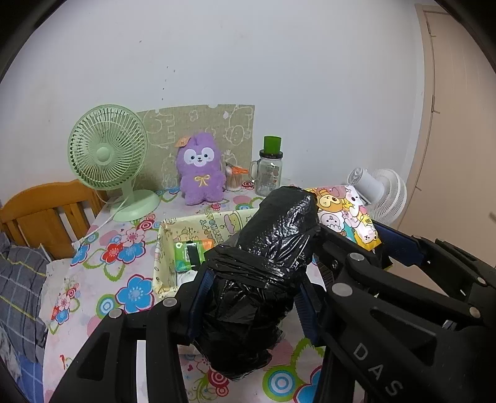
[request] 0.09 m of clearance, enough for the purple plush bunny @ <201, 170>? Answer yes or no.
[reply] No
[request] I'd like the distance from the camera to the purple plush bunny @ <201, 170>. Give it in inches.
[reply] 20.4 in
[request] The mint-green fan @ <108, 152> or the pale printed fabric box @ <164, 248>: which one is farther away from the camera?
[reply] The mint-green fan
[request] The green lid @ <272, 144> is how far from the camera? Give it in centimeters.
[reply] 52.3 cm
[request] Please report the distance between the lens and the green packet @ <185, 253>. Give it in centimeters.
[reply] 31.3 cm
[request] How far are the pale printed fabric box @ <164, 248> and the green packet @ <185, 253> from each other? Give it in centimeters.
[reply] 4.9 cm
